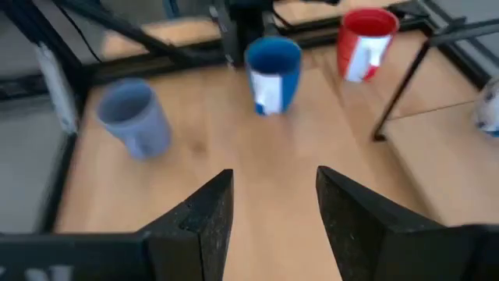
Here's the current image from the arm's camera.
Question: If a robot misplaced the red mug located at 369,23 onto the blue mug located at 273,54's location, which direction in the image fixes it, left or right?
Answer: Right

Question: If a detector's box slid from the red mug located at 369,23 onto the blue mug located at 273,54 by mistake, did it slide left or right?
Answer: Left

